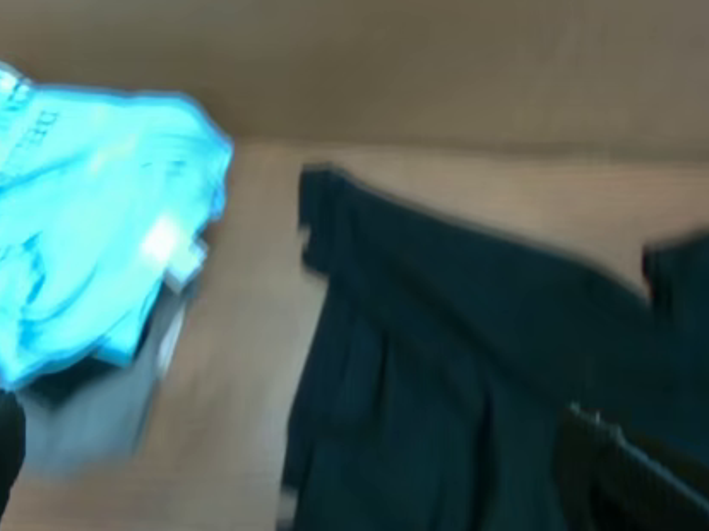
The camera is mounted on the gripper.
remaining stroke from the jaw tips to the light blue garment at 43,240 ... 25.1 cm
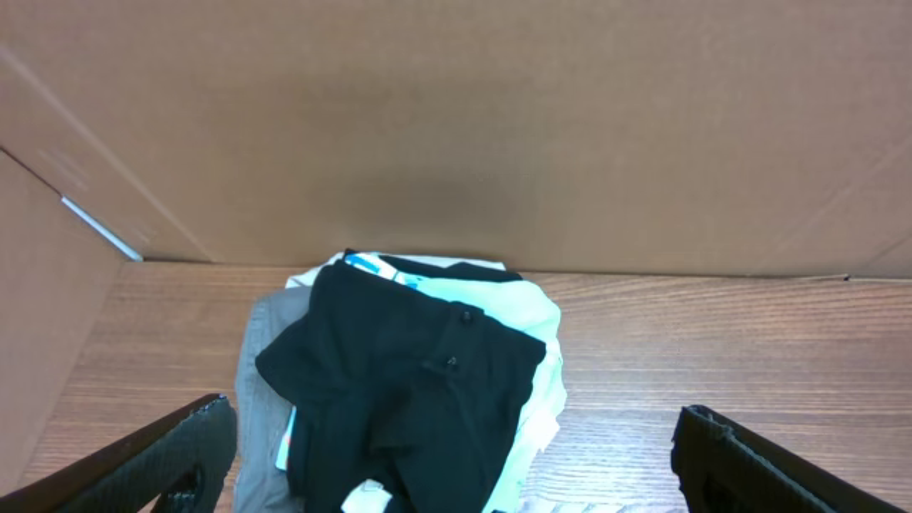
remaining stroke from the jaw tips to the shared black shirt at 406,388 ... 18.9 cm
